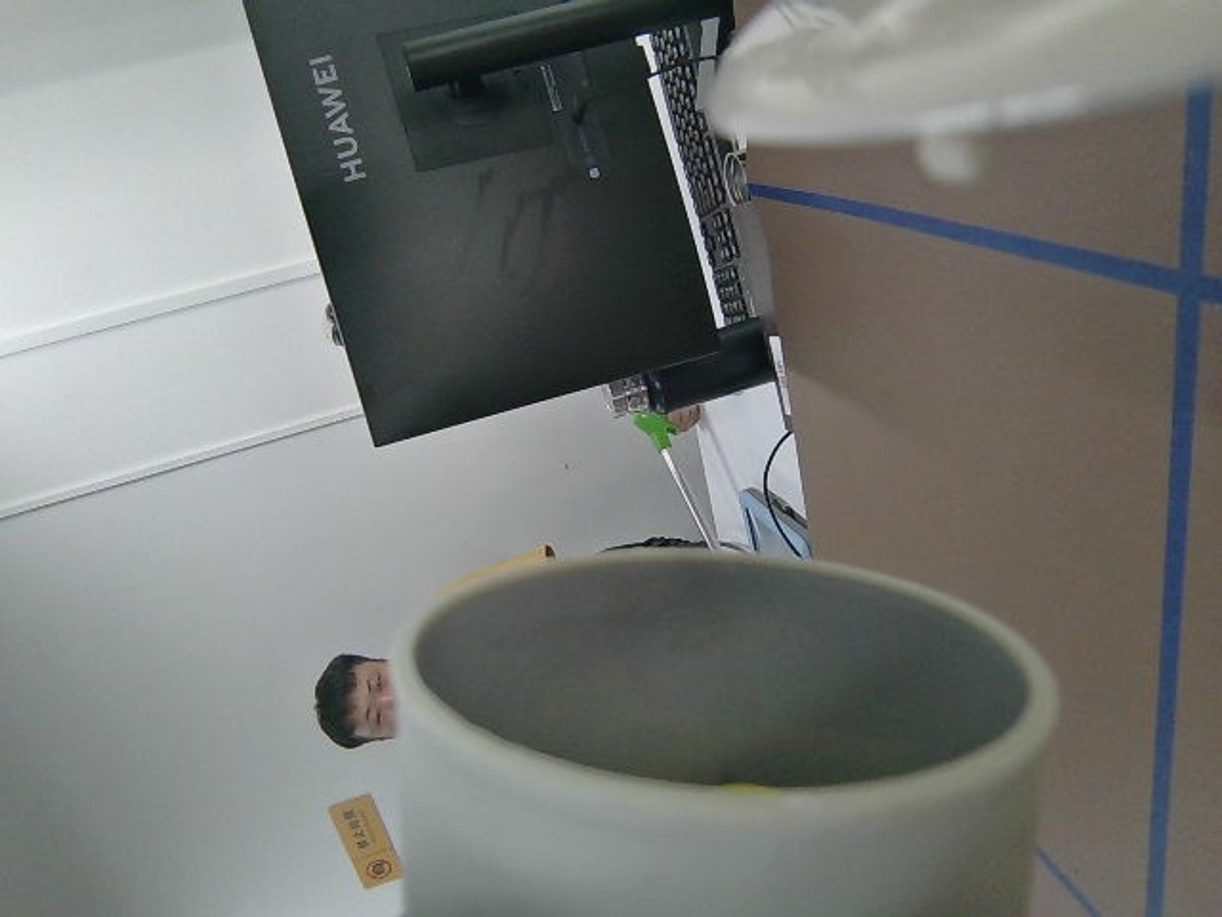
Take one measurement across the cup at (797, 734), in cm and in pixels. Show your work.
Real size ≈ 8.6 cm
Edge pixels: (401, 734), (1049, 734)
Size in pixels = 1049 − 401 = 648 px
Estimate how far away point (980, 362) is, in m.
0.472
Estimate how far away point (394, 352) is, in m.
0.730
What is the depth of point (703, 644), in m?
0.159
